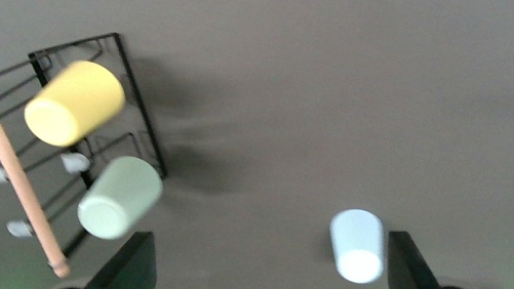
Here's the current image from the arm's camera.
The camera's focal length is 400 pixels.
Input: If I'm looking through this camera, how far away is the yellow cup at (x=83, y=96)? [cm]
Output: 41.9 cm
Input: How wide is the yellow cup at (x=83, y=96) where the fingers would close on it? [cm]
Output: 6.7 cm
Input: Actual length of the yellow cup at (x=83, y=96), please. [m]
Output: 0.108 m
